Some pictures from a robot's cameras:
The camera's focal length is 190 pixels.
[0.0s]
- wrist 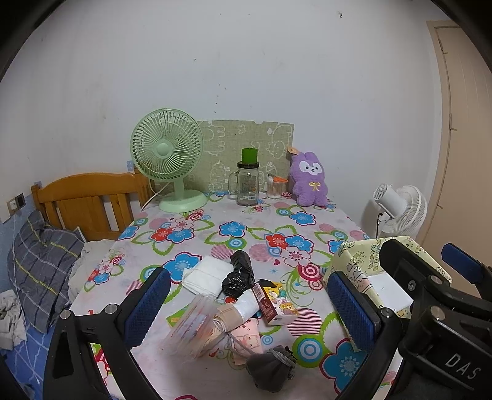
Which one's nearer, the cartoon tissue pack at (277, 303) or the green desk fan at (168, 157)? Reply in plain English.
The cartoon tissue pack sits closer.
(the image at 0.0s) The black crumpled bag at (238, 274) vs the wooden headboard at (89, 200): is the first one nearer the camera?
Yes.
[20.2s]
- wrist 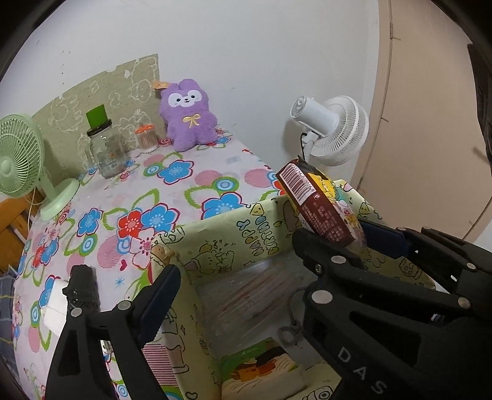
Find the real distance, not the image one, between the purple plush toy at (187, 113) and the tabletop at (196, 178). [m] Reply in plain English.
Approximately 0.193 metres.
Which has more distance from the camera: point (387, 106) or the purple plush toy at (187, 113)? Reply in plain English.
It would be point (387, 106).
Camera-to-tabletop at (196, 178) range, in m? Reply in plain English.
It's about 0.355 metres away.
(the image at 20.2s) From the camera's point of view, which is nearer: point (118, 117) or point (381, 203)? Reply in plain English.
Point (118, 117), it seems.
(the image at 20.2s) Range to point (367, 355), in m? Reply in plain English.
Its depth is about 0.032 metres.
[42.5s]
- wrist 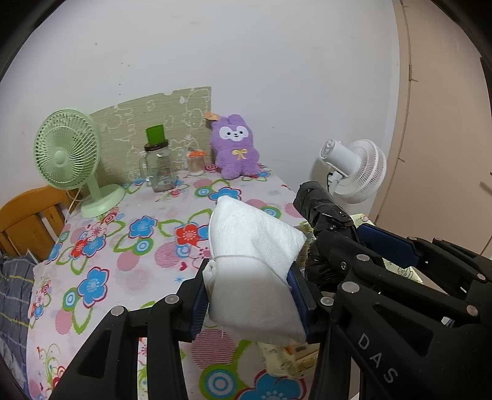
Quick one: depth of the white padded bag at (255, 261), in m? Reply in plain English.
It's roughly 0.087 metres from the lens.
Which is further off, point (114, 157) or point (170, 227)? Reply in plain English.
Point (114, 157) lies farther out.
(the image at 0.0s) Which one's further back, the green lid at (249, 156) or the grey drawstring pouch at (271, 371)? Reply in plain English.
It's the green lid.
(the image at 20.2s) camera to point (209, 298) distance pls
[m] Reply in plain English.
0.180 metres, roughly.
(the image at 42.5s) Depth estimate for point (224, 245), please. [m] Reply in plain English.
Approximately 0.095 metres.
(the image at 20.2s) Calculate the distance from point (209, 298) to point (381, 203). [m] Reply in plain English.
About 1.196 metres, straight-line.
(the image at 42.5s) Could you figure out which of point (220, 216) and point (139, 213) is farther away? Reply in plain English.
Point (139, 213) is the more distant one.
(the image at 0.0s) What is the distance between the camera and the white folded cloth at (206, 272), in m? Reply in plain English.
Roughly 0.313 metres from the viewpoint.
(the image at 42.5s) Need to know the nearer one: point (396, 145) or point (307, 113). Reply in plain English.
That's point (307, 113).
